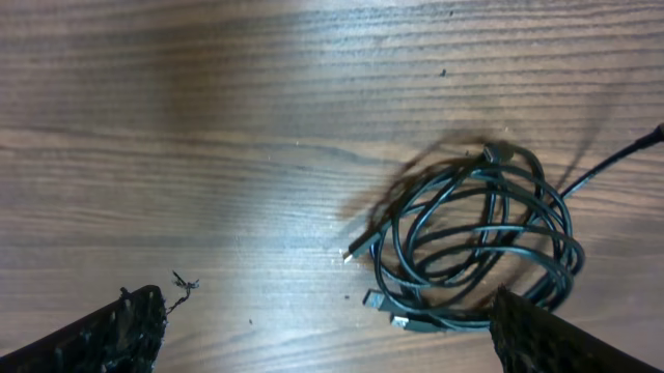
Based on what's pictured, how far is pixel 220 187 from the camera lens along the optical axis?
0.696 feet

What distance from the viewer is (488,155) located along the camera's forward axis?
0.22 meters

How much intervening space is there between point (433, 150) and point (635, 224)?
0.20 meters

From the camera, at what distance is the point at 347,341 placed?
29.0 centimetres

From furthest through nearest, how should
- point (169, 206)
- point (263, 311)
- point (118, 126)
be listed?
point (263, 311) → point (169, 206) → point (118, 126)

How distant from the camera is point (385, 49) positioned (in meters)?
0.19

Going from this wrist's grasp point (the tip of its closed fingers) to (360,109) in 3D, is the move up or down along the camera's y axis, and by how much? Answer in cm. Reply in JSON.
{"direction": "up", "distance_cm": 8.0}

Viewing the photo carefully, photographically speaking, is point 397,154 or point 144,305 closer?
point 144,305

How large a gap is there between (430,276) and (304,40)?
0.20 metres

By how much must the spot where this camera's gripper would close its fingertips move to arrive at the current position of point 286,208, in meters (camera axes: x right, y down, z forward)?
(-0.030, -0.019, 0.130)

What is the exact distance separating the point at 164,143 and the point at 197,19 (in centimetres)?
7.2

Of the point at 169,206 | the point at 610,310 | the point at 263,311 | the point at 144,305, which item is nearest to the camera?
the point at 144,305

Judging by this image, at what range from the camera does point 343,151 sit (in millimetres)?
212

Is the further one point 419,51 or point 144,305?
point 419,51

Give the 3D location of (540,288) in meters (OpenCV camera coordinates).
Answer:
(0.174, 0.085, 0.281)

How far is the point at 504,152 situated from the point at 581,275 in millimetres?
156

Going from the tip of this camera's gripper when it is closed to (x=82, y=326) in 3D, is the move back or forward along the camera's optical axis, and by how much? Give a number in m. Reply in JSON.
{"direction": "back", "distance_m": 0.028}

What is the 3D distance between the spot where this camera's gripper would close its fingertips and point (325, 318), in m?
0.19

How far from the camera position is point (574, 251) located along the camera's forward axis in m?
0.25

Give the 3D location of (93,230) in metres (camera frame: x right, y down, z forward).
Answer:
(-0.154, 0.028, 0.215)

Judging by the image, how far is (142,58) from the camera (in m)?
0.17

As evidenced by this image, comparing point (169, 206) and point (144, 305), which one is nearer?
point (144, 305)

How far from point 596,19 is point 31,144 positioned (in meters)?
0.33

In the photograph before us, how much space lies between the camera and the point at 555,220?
0.815ft

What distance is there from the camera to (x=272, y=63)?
0.18m

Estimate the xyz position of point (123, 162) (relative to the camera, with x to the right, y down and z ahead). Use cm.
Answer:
(-12.3, -1.5, 19.7)

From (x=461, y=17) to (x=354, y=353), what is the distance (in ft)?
0.90
